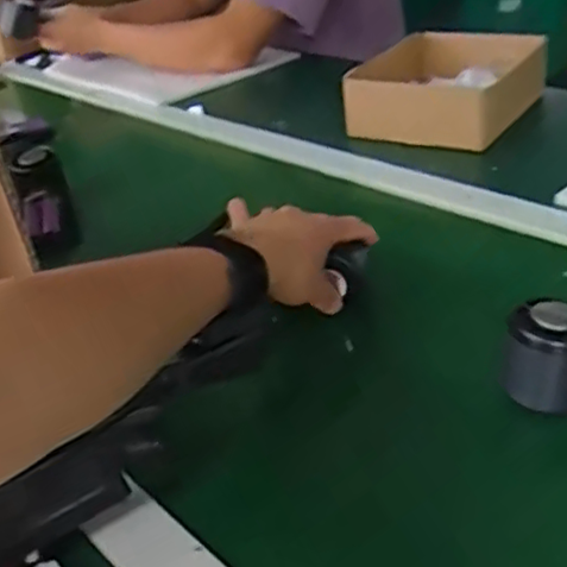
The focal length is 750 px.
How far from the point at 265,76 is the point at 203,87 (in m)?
0.11

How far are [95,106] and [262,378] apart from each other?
0.87 meters

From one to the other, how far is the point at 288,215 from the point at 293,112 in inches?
29.78

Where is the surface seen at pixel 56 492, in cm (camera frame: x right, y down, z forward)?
(-12.5, 11.5, 41.1)

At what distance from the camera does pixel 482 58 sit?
0.95 metres

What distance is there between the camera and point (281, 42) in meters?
1.21

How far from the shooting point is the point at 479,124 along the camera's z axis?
0.82 metres

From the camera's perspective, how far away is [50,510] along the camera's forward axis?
41.1 centimetres

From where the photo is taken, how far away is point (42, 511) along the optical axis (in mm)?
408

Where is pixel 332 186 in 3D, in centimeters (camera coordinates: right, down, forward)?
(5.5, -10.9, 83.9)

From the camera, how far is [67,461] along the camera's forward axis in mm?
410

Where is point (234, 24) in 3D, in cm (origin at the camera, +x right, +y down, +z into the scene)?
(-7.9, -42.0, 120.2)

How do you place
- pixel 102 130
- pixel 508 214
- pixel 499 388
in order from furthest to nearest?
pixel 102 130 > pixel 508 214 > pixel 499 388

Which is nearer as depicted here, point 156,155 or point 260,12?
point 156,155

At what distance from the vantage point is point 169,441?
0.47 meters

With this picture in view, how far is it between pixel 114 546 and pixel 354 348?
0.26m

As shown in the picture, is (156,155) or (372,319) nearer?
(372,319)

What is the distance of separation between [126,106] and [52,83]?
164mm

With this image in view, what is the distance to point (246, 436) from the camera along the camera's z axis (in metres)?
0.51

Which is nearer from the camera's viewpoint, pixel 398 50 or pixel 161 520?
pixel 161 520

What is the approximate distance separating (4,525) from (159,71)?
906 mm

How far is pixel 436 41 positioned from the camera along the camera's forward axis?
94.0 centimetres

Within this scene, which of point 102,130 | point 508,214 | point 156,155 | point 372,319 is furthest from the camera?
point 102,130
